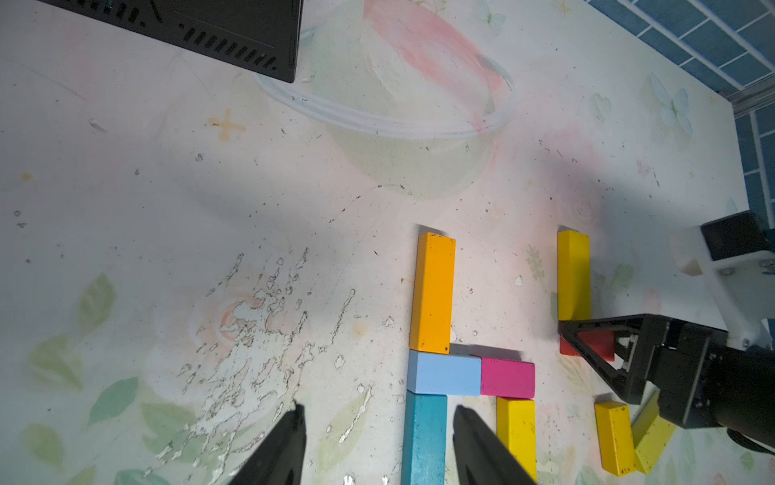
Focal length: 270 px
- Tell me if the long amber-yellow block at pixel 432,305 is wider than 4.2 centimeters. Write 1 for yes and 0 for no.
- 0
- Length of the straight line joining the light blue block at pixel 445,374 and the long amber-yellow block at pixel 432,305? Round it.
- approx 5 centimeters
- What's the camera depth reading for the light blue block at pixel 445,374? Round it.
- Looks like 21 centimeters.
